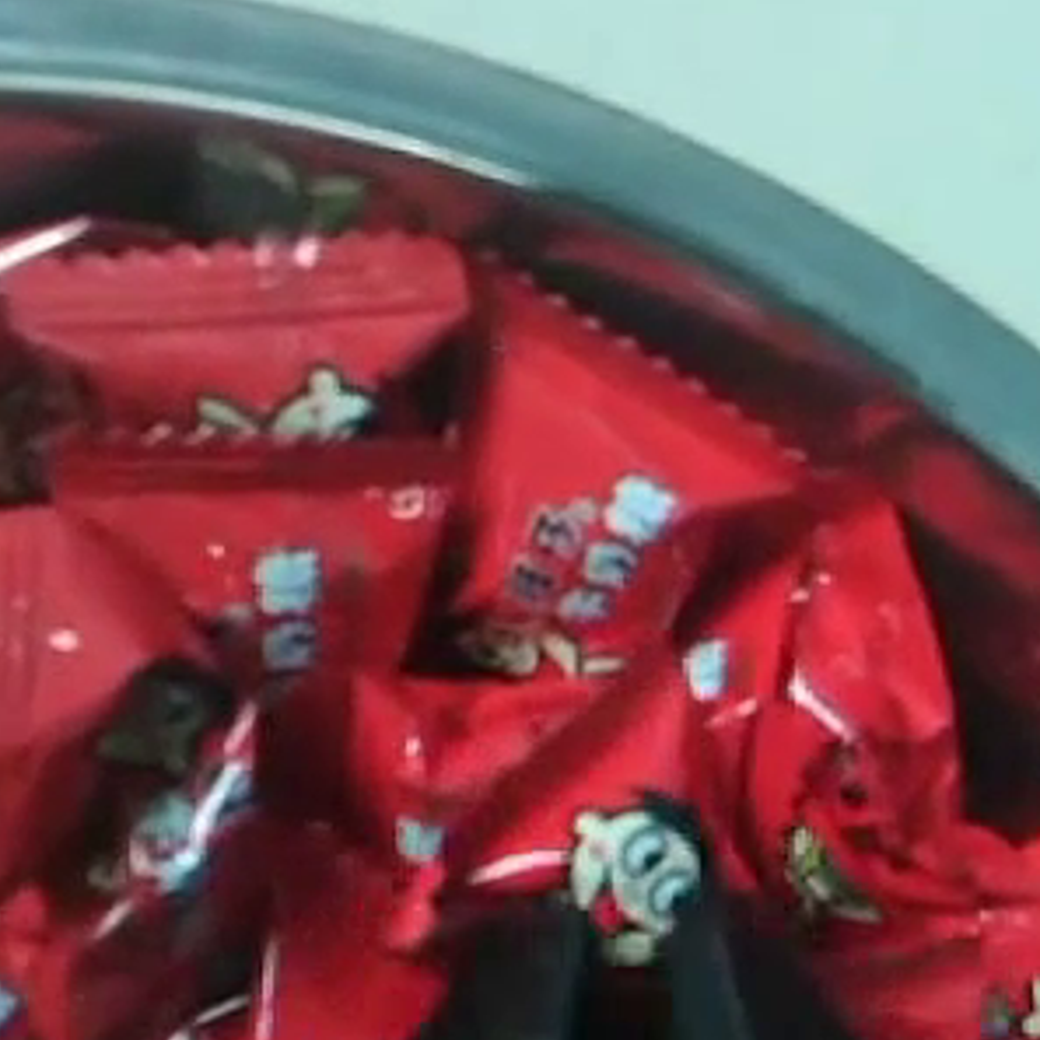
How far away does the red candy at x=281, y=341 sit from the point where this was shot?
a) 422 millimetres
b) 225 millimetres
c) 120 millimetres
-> c)
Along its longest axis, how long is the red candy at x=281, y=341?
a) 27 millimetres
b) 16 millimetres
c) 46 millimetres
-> a)
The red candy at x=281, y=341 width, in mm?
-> 13 millimetres.
